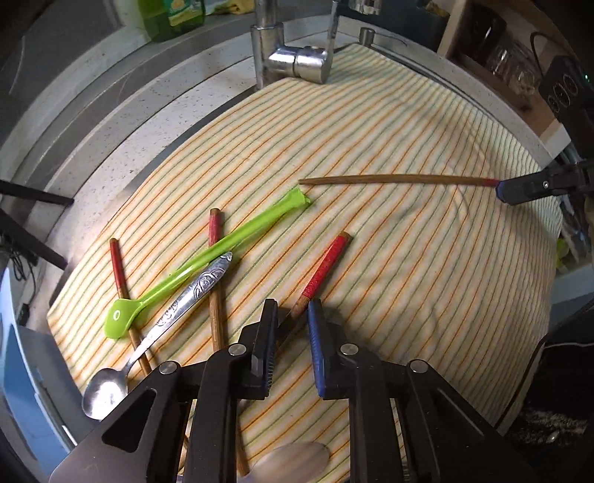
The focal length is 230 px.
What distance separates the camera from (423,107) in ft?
0.629

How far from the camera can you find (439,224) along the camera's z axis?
0.143 meters

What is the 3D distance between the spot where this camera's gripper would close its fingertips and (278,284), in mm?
15

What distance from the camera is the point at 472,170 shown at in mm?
162

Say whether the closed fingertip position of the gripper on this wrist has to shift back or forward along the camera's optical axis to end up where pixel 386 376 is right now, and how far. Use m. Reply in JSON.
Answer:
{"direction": "back", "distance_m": 0.063}

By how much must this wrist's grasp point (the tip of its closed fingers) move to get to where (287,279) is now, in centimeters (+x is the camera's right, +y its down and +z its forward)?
(-0.3, -1.5, 0.5)

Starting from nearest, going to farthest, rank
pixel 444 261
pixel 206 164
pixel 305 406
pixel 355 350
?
pixel 355 350
pixel 305 406
pixel 444 261
pixel 206 164

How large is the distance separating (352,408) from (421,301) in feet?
0.318

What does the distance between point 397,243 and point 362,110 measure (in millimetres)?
136

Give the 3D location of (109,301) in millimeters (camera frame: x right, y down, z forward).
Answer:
(-138, 41, 128)

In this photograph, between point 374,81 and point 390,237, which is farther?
point 374,81

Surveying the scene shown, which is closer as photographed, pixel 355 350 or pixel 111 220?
pixel 355 350

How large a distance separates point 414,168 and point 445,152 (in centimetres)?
5.3

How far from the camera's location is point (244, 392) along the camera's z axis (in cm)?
6.6

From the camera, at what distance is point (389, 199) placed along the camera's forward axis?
0.150 metres

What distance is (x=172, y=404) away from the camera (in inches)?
2.02

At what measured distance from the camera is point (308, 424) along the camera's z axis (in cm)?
10.6

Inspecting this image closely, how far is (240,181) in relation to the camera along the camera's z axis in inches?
6.22

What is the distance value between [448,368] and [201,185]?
22.1 cm

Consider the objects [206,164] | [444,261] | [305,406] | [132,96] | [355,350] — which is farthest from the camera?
[132,96]

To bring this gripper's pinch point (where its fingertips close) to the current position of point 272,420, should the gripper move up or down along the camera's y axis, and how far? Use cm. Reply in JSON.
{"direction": "down", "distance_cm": 6.9}

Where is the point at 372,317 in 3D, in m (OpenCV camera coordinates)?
(0.048, 0.042, 0.127)

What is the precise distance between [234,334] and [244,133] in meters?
0.156

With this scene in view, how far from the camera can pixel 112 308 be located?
0.122 metres

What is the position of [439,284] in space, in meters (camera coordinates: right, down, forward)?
(0.099, 0.026, 0.129)

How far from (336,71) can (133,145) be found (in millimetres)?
279
